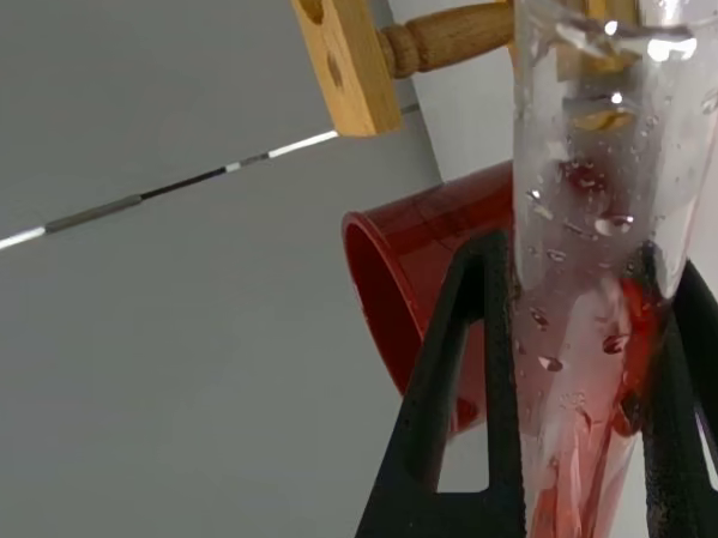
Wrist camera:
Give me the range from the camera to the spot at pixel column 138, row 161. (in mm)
408

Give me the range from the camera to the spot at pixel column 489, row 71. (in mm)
322

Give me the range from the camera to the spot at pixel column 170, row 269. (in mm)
421

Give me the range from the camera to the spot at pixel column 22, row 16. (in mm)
387

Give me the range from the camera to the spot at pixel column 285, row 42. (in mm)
411

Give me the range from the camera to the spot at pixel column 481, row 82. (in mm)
334

